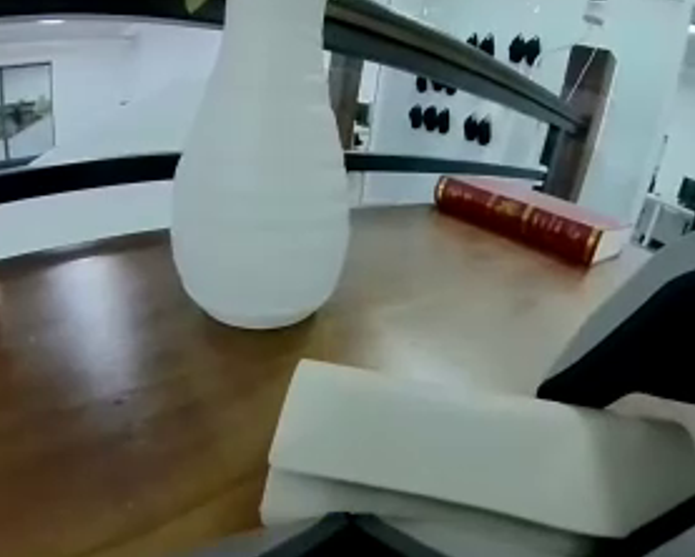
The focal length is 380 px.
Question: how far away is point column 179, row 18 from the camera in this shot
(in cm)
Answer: 35.3 cm

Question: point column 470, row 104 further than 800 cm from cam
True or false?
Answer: false

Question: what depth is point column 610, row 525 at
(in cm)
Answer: 10.3 cm

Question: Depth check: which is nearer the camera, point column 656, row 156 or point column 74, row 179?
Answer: point column 74, row 179

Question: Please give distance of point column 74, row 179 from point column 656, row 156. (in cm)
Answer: 349.7 cm

